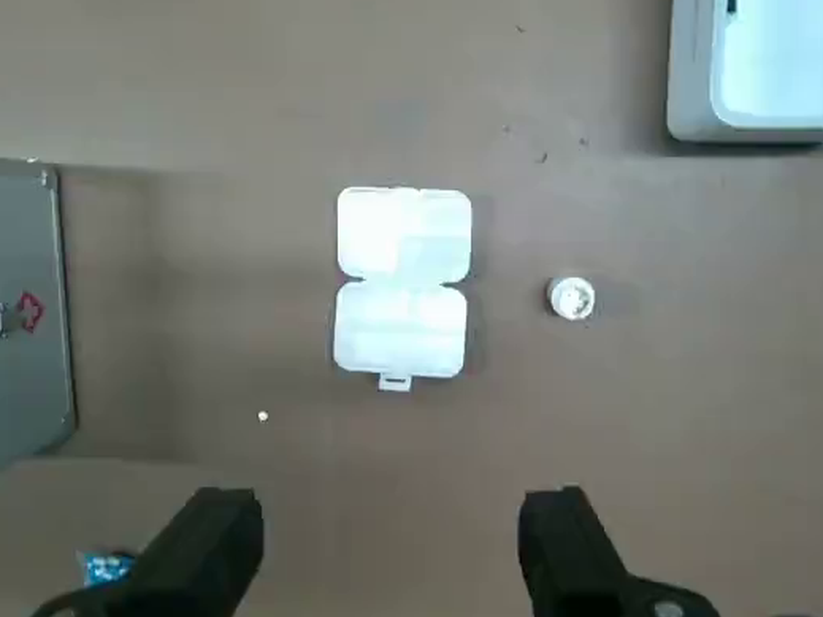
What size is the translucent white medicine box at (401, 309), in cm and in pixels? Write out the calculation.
True size: about 16.5 cm
Edge pixels: (399, 391), (405, 188)
Size in the image = sqrt((405 - 399)^2 + (391 - 188)^2) = 203 px
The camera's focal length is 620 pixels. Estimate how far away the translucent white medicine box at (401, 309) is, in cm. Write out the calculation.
Distance = focal length * true size / size in the image = 620 * 16.5 / 203 = 50.4 cm
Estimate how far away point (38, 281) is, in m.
0.51
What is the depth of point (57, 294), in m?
0.54
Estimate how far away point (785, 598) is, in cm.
54.0
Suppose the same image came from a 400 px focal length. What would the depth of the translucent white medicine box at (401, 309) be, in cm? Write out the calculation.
Distance = focal length * true size / size in the image = 400 * 16.5 / 203 = 32.5 cm
